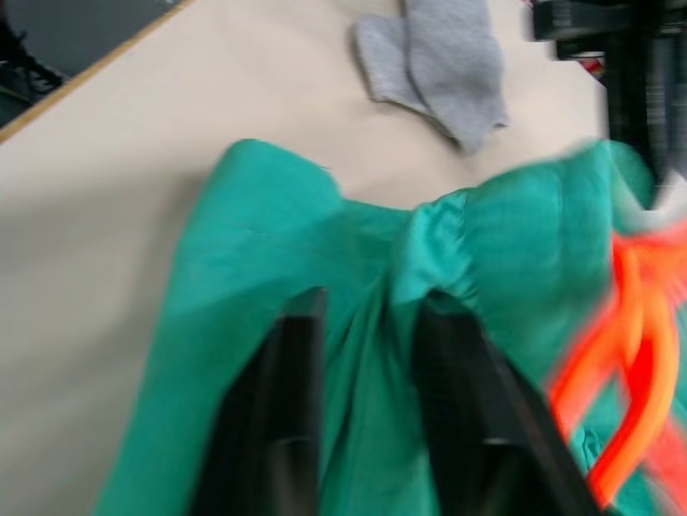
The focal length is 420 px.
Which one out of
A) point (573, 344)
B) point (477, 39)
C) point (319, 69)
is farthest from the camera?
point (477, 39)

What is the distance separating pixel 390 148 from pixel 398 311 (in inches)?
6.28

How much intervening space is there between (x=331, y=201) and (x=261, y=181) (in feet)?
0.084

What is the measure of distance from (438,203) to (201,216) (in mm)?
71

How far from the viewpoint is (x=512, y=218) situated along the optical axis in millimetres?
100

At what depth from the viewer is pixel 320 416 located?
0.213 feet

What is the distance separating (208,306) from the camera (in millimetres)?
117

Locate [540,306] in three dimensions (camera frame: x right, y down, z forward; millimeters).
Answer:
(46, 11, 94)

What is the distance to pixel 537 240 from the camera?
0.097 meters

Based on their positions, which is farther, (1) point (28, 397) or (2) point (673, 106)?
(2) point (673, 106)

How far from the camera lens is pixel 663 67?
0.155 m

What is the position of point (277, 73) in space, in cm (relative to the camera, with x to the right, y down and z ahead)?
(-3.1, -9.2, 20.8)

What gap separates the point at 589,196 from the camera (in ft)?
0.304

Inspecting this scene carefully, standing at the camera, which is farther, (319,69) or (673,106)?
(319,69)

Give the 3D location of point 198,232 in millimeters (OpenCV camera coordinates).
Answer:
(-42, -7, 126)

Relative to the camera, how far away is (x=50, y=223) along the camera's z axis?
12.7 centimetres

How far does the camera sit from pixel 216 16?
0.652 ft

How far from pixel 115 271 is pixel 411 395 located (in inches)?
3.88

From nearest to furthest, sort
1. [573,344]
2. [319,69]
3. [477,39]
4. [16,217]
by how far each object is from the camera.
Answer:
[573,344]
[16,217]
[319,69]
[477,39]

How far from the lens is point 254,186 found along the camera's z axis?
13.7 cm

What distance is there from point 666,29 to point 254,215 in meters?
0.163

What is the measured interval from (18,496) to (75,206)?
0.081 m

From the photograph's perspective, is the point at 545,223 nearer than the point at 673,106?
Yes
